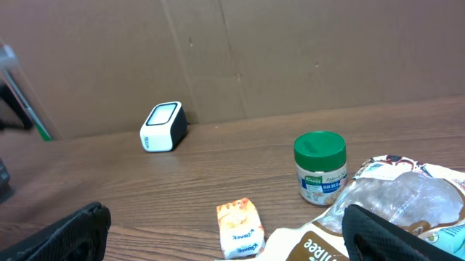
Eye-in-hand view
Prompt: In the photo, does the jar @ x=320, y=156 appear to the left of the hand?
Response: no

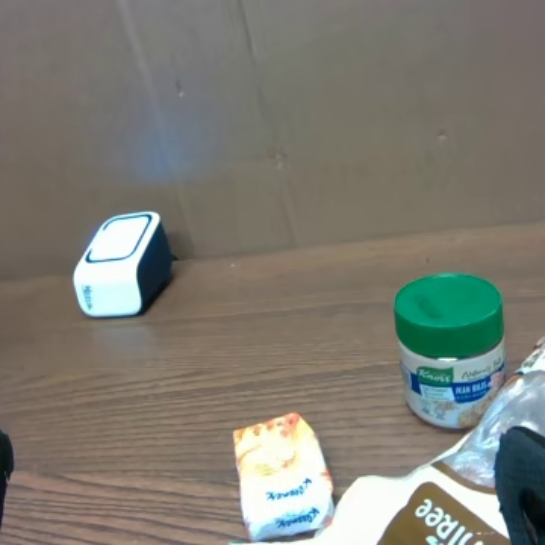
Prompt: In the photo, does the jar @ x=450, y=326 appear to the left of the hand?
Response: no

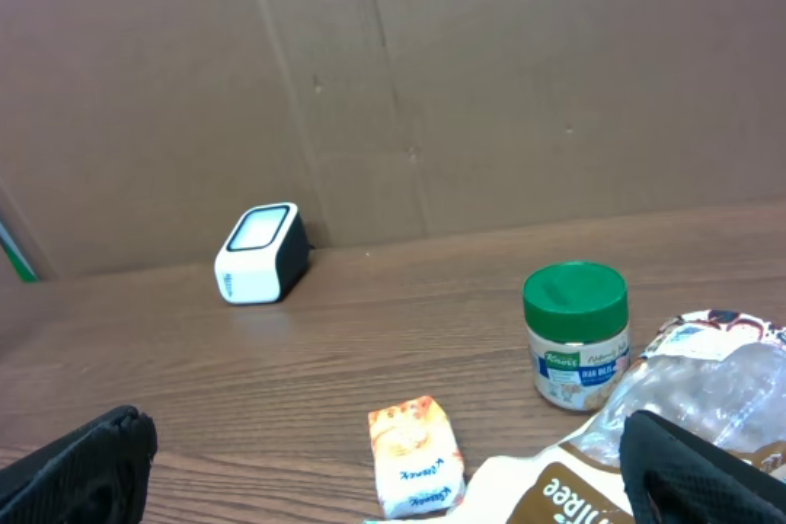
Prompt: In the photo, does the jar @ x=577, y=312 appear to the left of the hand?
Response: no

